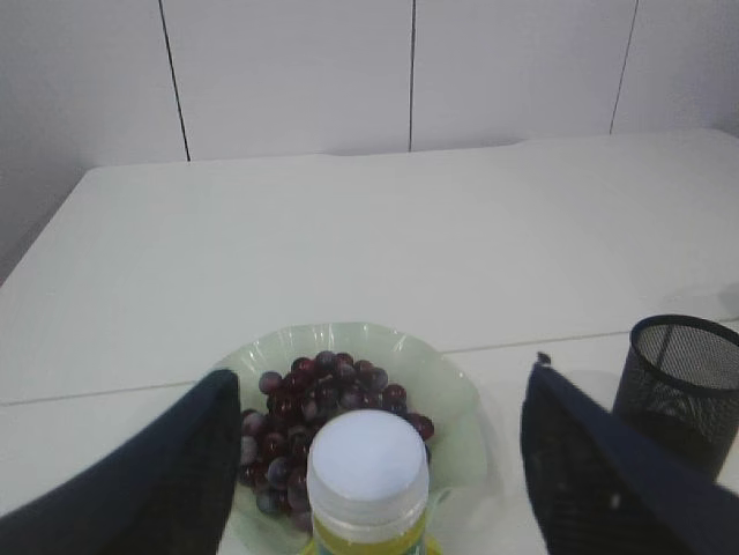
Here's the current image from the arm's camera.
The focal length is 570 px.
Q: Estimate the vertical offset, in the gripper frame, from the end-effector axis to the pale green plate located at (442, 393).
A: down 18.3 cm
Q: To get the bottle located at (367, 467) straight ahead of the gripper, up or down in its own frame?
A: down
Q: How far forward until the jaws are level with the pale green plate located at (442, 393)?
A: 27.3 cm
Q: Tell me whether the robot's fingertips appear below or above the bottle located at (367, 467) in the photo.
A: above
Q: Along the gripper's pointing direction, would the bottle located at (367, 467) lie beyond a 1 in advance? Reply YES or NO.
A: YES
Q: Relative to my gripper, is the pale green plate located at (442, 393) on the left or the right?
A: right
